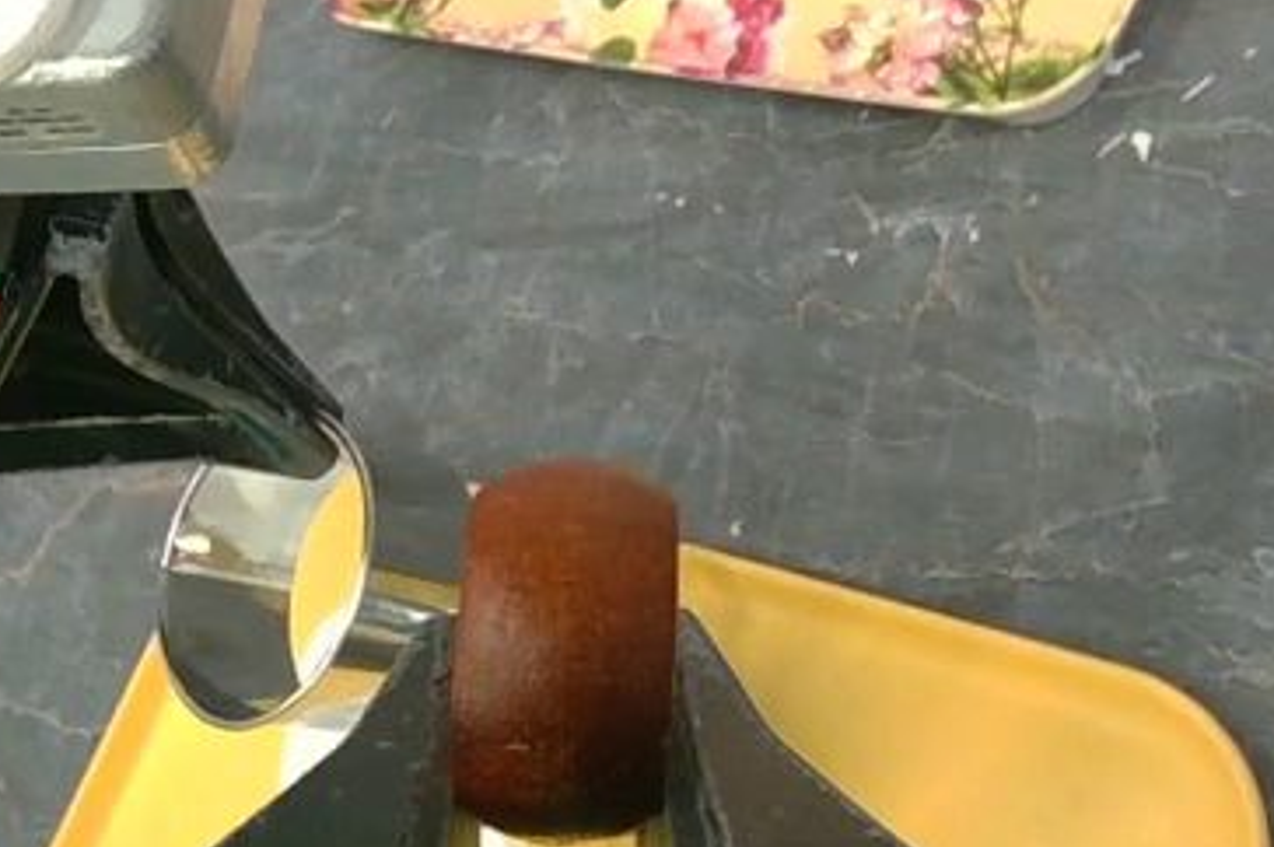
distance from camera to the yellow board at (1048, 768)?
29.9 cm.
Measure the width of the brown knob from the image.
1.5 cm.
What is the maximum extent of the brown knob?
2.6 cm.
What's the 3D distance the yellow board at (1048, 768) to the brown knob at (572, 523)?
22.6 cm.
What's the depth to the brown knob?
10.1 cm.
